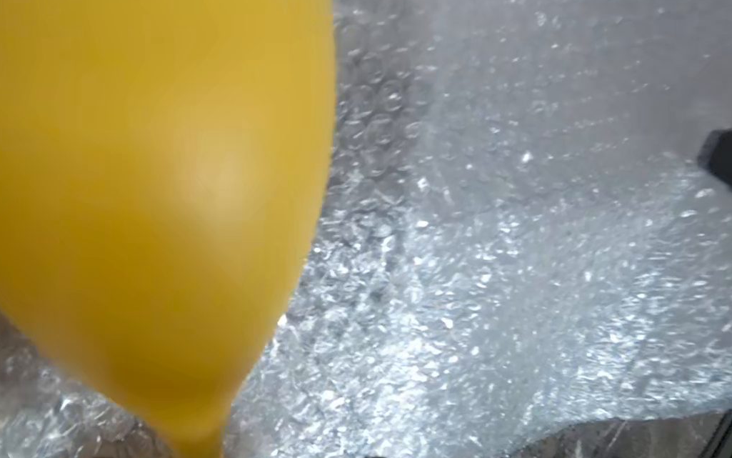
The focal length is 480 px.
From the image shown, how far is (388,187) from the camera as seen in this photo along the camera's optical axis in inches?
7.39

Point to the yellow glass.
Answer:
(74, 81)

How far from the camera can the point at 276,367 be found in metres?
0.164

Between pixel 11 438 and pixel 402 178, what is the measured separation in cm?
14.9

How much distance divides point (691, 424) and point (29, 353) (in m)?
0.494

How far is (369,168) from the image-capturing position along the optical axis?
181 millimetres

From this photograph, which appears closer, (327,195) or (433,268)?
(327,195)

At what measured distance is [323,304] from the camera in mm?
175

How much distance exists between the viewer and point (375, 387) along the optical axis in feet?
0.642

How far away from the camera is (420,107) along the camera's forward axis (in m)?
0.190

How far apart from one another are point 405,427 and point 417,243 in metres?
0.072

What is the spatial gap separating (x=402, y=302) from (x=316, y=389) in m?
0.047

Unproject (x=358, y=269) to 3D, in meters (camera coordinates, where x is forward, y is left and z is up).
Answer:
(0.184, 0.005, -0.014)

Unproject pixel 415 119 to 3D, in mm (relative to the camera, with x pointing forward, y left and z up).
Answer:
(190, -16, 38)

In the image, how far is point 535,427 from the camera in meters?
0.287

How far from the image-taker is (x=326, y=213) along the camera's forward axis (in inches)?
6.71
